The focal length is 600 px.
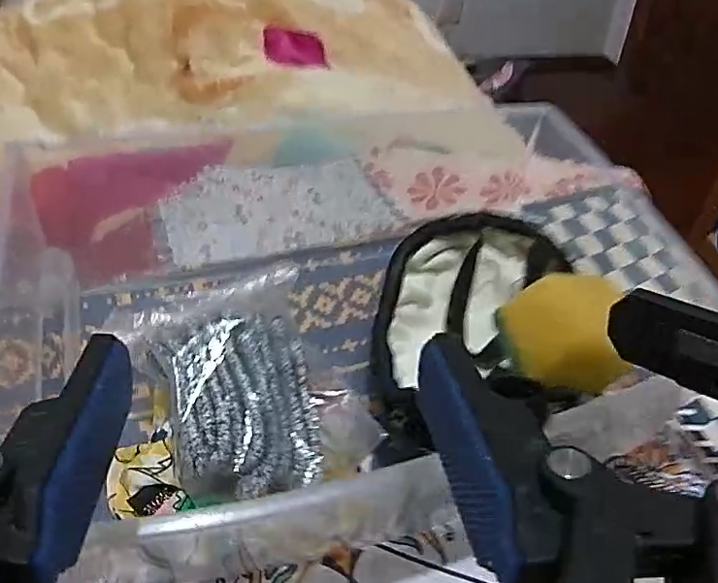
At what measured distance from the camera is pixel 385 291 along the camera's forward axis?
24.9cm

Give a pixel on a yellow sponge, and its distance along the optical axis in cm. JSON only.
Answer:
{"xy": [563, 331], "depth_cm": 18.5}

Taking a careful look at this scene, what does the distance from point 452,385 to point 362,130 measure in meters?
0.175

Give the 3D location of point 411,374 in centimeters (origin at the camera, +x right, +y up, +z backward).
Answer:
(2.1, -3.2, -23.0)

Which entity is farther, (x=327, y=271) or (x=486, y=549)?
(x=327, y=271)

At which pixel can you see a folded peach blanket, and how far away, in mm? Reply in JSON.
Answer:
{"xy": [218, 45], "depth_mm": 658}

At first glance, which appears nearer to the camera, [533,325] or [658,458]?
[533,325]

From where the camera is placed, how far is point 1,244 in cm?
16.8

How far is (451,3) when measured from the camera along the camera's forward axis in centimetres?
176.3

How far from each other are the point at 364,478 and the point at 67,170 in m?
0.167

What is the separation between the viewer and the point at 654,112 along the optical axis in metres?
2.092

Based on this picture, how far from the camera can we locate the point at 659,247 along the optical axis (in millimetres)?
229

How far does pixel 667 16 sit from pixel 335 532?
7.810ft

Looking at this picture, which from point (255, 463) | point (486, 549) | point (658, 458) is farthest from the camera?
point (658, 458)

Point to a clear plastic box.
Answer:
[45, 189]

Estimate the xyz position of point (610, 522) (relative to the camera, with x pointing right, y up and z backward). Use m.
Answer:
(0.034, -0.031, -0.070)

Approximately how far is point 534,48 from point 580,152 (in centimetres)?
206.2

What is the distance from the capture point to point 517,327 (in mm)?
196

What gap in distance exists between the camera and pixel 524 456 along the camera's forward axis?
0.086 meters

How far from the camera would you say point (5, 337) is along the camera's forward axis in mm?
158
